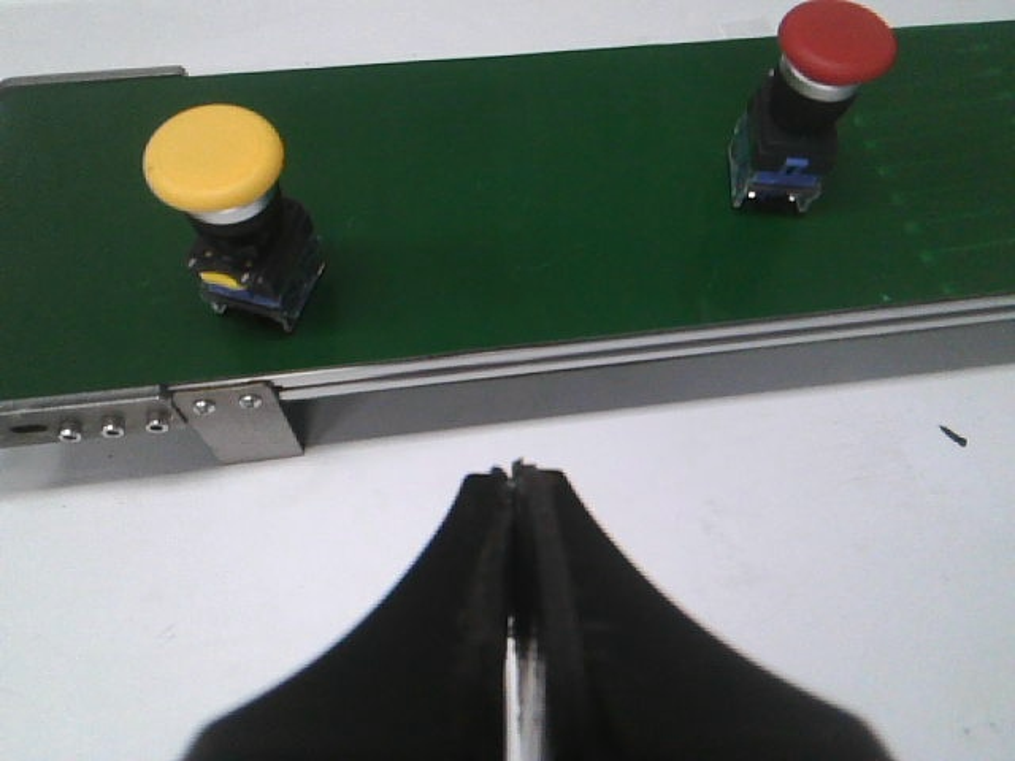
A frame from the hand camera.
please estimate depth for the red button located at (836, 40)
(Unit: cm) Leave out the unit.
25.2
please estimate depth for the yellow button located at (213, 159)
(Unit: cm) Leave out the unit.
22.4
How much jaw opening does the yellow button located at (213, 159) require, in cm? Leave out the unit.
3.8
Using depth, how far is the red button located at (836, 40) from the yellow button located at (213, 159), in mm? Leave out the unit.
197
